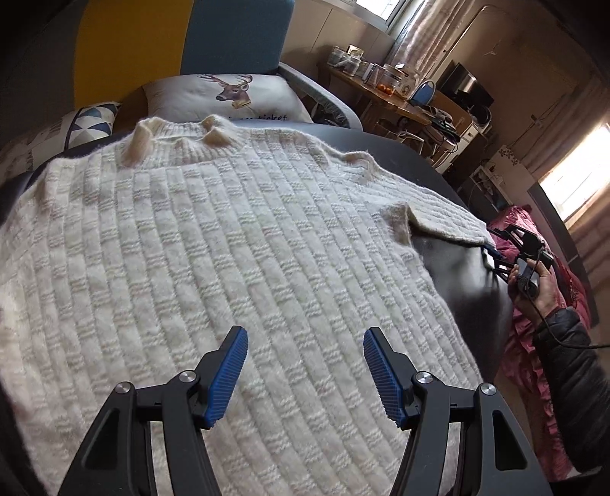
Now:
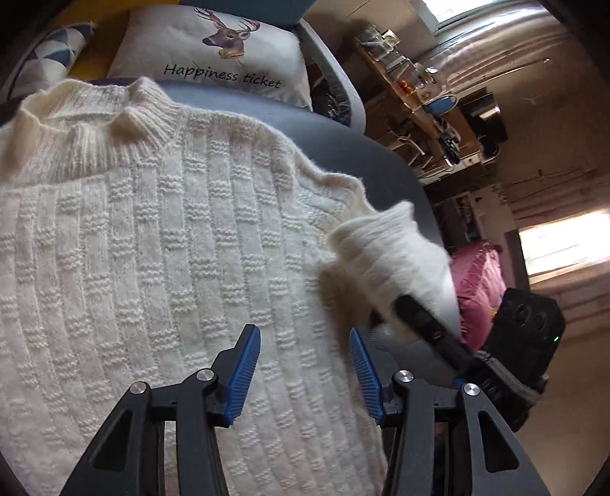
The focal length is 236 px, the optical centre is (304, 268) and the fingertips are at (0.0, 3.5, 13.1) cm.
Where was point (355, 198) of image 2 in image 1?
[369, 163]
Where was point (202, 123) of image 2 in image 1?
[260, 135]
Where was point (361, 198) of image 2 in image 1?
[374, 164]
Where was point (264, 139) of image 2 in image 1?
[299, 138]
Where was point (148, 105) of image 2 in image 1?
[224, 128]
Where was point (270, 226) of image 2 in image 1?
[322, 181]
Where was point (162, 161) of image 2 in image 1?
[245, 154]
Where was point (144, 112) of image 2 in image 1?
[224, 131]
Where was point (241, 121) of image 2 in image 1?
[282, 131]
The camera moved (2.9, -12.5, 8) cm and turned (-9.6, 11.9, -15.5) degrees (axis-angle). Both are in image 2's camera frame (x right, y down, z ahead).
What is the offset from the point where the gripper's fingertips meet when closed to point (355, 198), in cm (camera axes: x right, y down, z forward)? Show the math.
Same point in image 1: (369, 163)
Lens distortion: too large to triangulate
Depth ≈ 27.1 cm
Right of the camera ≈ 6.2 cm
Down from the camera ≈ -8.4 cm
Offset = (right, down, depth) - fingertips = (6.2, -8.4, 27.1) - (0.0, 3.5, 13.1) = (6.2, -11.9, 14.0) cm
Would the fingertips close on that exact spot? no
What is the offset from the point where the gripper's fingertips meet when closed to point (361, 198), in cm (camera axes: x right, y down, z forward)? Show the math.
Same point in image 1: (374, 164)
Lens distortion: too large to triangulate
Depth ≈ 27.7 cm
Right of the camera ≈ 7.0 cm
Down from the camera ≈ -8.6 cm
Offset = (right, down, depth) - fingertips = (7.0, -8.6, 27.7) - (0.0, 3.5, 13.1) = (7.0, -12.1, 14.6) cm
Would the fingertips close on that exact spot? no
